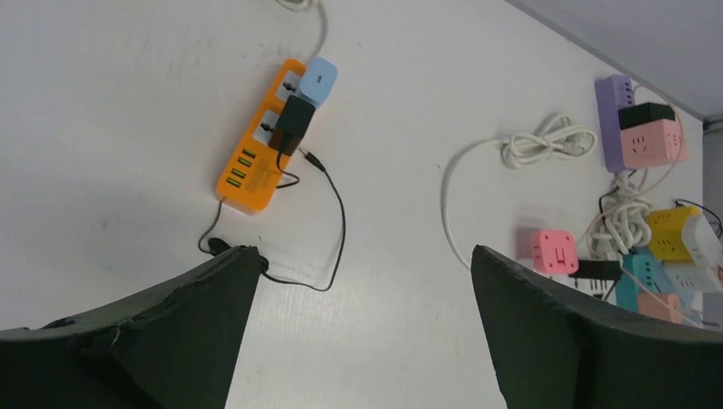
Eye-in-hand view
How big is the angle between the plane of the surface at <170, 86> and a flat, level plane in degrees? 0
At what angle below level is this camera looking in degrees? 66
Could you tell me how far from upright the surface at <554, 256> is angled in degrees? 87
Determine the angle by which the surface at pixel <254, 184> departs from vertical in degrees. 88
